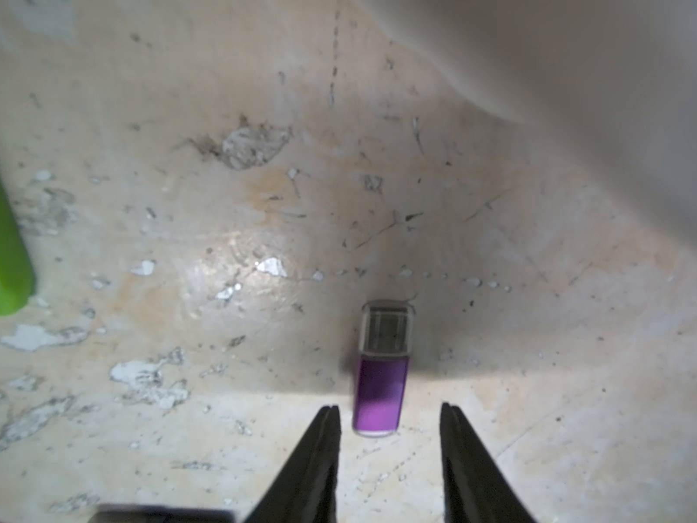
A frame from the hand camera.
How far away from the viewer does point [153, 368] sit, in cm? 10.3 cm, roughly.
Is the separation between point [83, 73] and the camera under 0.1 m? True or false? True.
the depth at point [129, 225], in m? Approximately 0.084 m.
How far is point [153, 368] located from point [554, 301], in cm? I get 13.4 cm.
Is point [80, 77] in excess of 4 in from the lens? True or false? False.
